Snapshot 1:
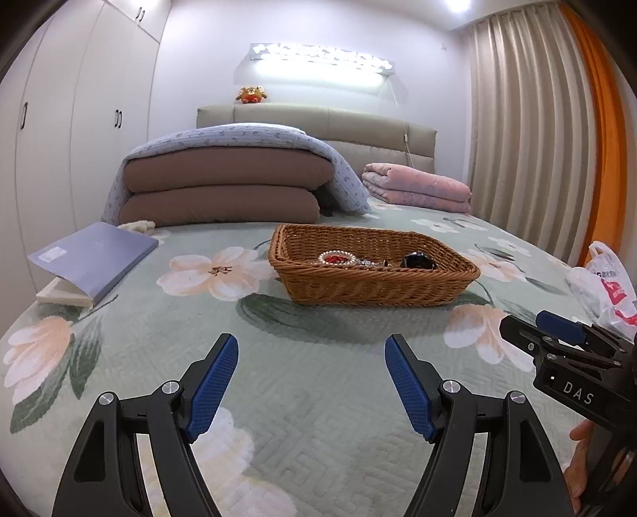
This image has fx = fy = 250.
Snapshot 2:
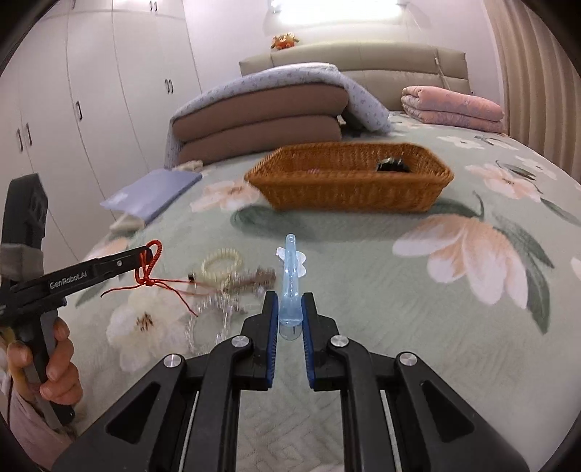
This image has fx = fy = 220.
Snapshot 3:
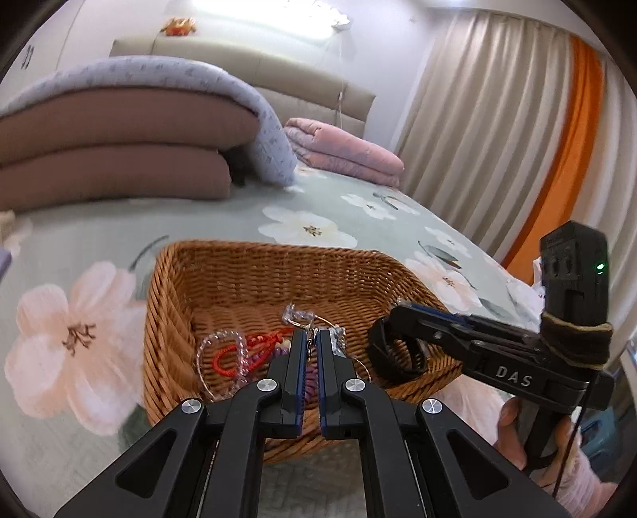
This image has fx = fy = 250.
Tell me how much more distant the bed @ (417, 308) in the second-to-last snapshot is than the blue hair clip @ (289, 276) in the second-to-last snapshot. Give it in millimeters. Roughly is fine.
25 mm.
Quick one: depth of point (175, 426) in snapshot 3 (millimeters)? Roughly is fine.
56 mm.
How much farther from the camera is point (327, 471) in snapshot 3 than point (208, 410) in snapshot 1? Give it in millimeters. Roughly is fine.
66 mm.
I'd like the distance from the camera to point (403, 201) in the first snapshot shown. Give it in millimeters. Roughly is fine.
1265 mm.
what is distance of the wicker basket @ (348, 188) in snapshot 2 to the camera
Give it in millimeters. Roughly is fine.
267 mm.
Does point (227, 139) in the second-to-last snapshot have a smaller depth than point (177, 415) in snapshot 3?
No.
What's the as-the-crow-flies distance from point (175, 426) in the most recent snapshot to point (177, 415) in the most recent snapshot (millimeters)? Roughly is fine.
5 mm.
